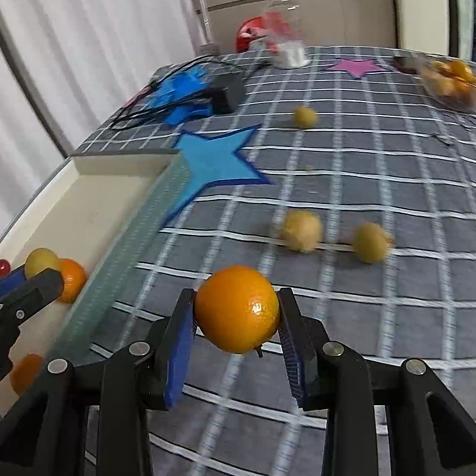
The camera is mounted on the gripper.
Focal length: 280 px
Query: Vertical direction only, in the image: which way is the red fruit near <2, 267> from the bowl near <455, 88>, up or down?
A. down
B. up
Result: A.
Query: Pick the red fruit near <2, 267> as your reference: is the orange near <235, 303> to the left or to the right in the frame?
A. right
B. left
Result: A.
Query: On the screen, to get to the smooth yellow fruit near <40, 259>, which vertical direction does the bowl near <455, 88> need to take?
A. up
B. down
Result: B.
